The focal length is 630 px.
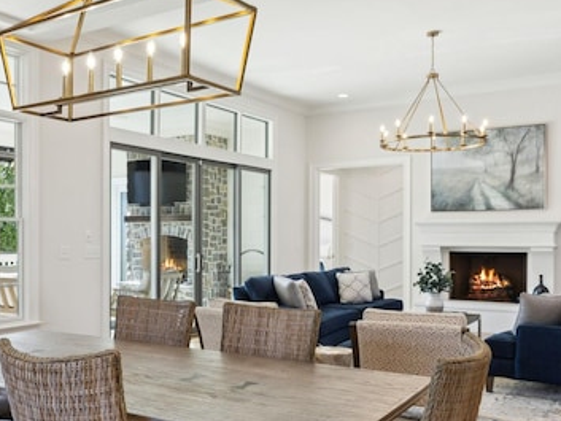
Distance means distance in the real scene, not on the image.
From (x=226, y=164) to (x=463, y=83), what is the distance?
3072 mm

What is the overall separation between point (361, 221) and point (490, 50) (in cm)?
378

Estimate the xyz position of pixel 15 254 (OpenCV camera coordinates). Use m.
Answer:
(-2.22, 0.37, 5.14)

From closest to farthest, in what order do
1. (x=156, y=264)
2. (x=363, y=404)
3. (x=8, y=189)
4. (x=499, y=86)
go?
(x=363, y=404) → (x=8, y=189) → (x=156, y=264) → (x=499, y=86)

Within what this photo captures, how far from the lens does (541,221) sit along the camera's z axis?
24.7 ft

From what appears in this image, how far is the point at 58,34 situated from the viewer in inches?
205

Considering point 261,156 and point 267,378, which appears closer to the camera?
point 267,378

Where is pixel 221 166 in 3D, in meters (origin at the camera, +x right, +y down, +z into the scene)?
(-0.73, -0.54, 7.78)

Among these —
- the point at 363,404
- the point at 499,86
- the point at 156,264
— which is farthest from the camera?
the point at 499,86

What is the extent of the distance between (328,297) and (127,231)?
229cm

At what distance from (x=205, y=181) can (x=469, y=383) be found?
19.9 feet

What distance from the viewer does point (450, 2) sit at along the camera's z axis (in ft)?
17.2

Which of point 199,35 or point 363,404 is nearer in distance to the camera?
point 363,404

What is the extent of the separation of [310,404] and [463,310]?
20.5ft

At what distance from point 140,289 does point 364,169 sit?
14.6 ft

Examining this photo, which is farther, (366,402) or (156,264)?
(156,264)

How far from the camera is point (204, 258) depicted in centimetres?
739

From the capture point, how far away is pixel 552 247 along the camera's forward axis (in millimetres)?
7508

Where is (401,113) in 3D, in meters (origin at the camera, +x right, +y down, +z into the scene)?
(1.60, -1.29, 8.66)

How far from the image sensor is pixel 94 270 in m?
5.72

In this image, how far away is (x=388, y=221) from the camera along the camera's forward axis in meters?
9.56

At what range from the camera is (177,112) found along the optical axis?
7.10m

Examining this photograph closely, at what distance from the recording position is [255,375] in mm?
2276
